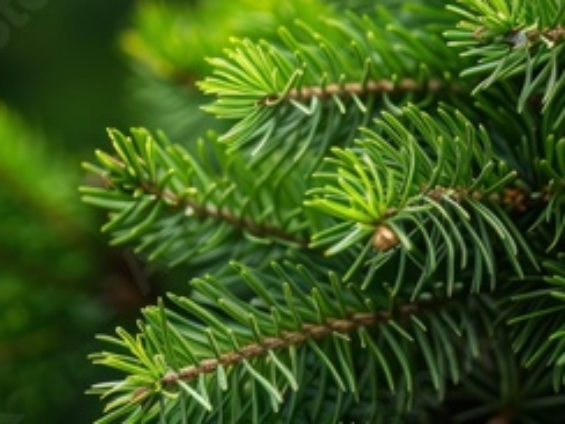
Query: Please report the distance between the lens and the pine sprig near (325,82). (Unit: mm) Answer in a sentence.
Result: I'd estimate 522 mm.
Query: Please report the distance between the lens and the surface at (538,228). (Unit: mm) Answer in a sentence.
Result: I'd estimate 521 mm.
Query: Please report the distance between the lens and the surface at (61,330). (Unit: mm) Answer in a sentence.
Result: I'd estimate 646 mm.
